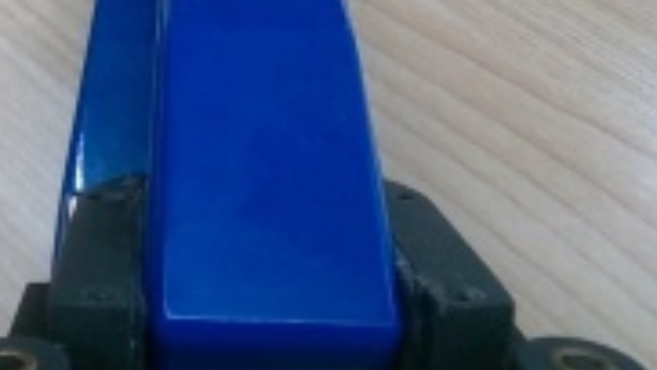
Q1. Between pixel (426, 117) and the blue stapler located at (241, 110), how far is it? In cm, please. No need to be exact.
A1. Roughly 8 centimeters.

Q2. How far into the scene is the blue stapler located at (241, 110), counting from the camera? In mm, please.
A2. Roughly 92 millimeters.

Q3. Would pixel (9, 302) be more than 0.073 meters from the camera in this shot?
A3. Yes

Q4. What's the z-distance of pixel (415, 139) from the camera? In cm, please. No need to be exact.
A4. It's roughly 16 centimeters from the lens.

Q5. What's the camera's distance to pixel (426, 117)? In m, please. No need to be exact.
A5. About 0.17 meters from the camera.

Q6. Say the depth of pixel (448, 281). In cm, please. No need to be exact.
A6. 8 centimeters or so.

